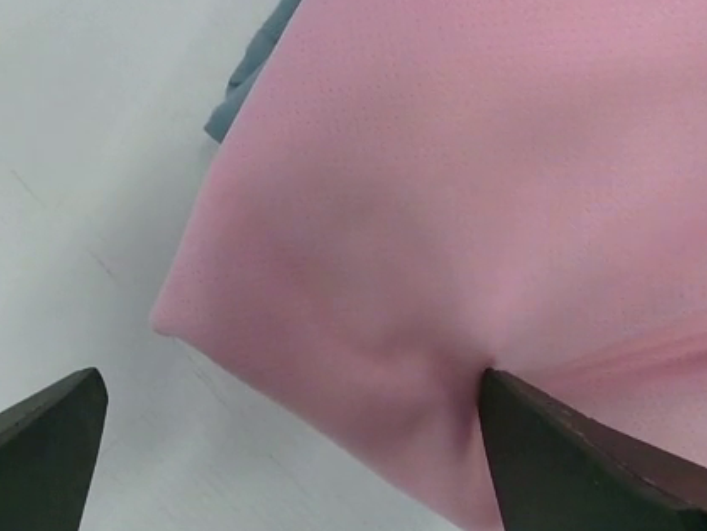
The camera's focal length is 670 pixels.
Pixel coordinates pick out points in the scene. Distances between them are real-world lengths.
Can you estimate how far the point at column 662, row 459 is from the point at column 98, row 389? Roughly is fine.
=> 4 in.
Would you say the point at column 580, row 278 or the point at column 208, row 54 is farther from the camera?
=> The point at column 208, row 54.
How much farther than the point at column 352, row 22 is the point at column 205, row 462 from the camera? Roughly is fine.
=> 3 in.
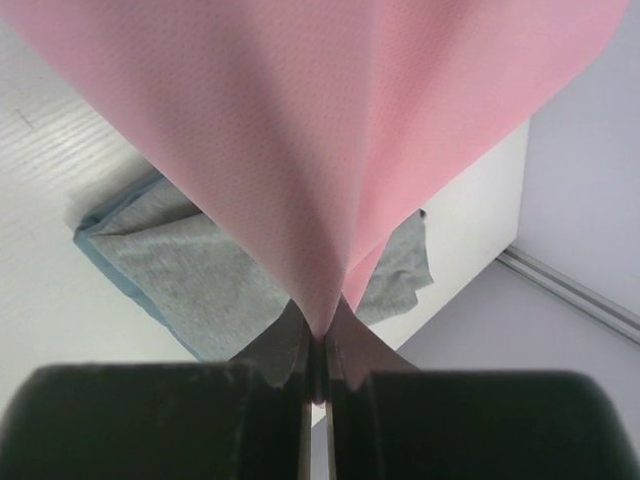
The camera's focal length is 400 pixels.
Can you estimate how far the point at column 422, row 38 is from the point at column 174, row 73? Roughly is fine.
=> 3 in.
